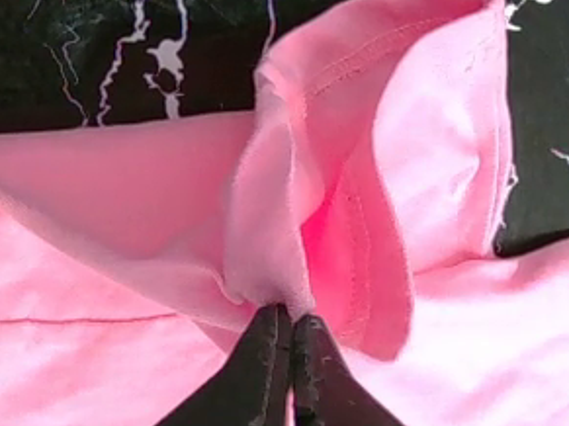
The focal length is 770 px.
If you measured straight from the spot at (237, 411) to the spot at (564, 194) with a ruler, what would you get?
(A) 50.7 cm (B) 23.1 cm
(B) 23.1 cm
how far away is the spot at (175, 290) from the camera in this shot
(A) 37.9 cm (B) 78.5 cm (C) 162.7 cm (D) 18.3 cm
(D) 18.3 cm
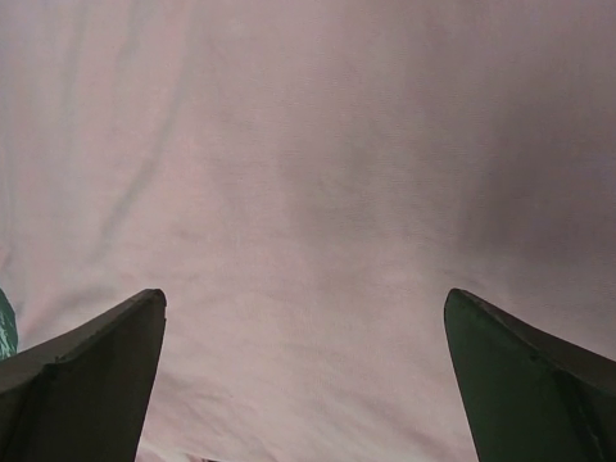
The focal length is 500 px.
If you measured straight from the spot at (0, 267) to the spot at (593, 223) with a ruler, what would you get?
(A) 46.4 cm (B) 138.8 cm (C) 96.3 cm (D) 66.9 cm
(A) 46.4 cm
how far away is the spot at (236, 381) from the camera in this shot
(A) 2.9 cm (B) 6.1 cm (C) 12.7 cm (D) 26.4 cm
(D) 26.4 cm
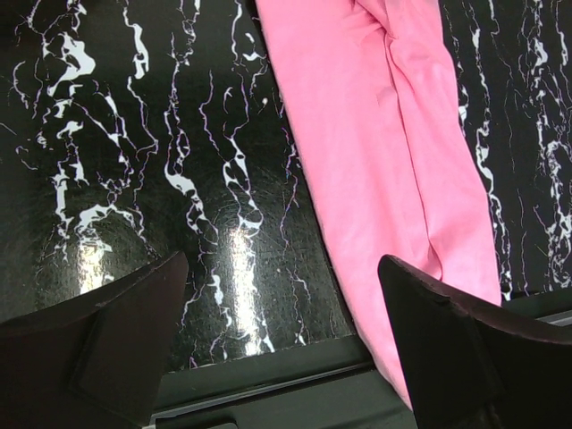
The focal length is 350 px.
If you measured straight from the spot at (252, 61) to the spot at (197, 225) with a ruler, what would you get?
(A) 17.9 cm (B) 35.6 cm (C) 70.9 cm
(A) 17.9 cm
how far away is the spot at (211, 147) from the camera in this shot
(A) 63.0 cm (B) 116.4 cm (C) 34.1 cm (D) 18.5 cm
(C) 34.1 cm
